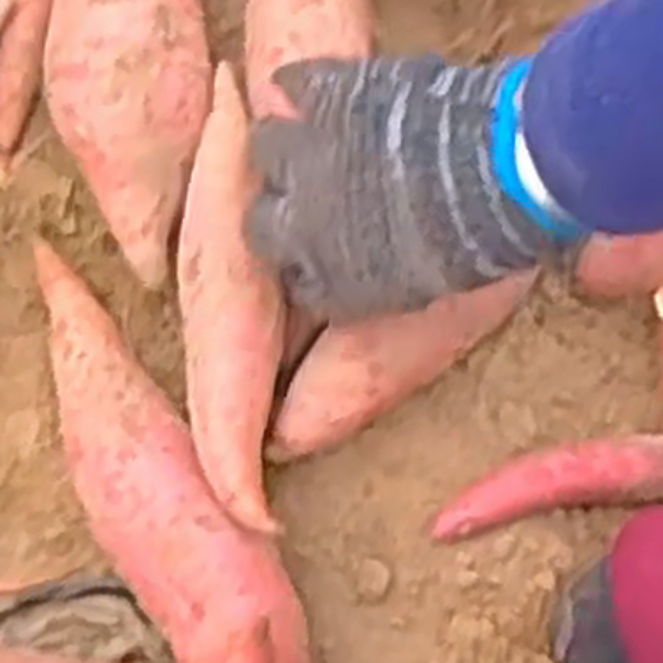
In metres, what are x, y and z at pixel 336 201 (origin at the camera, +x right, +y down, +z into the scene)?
(0.002, -0.047, 0.508)

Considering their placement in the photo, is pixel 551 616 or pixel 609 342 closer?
pixel 551 616

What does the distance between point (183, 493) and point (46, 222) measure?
15.4 centimetres

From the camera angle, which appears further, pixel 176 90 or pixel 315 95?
pixel 176 90

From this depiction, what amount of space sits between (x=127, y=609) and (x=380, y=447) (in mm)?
131

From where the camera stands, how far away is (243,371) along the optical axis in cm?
54.9

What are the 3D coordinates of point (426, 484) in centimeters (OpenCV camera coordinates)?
(4.1, 6.6, 59.8)

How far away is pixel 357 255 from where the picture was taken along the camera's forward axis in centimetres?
51.2

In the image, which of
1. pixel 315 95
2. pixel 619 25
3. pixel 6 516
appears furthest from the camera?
pixel 6 516

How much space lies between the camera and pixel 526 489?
0.583 metres

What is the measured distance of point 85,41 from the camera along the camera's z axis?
23.64 inches

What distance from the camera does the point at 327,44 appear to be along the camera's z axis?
1.995ft

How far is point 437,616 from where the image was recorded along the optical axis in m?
0.572

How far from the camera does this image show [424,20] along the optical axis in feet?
2.204

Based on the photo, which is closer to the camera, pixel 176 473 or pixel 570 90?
pixel 570 90

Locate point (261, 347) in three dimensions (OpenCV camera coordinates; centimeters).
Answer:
(-2.8, 0.6, 55.3)

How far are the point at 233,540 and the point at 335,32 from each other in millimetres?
229

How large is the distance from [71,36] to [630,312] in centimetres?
27.9

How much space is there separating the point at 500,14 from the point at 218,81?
14.7 cm

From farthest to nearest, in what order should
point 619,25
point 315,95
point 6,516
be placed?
point 6,516 > point 315,95 > point 619,25

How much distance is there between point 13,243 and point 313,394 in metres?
0.161

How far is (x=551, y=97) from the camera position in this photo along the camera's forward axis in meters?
0.455

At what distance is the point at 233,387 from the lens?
1.793ft
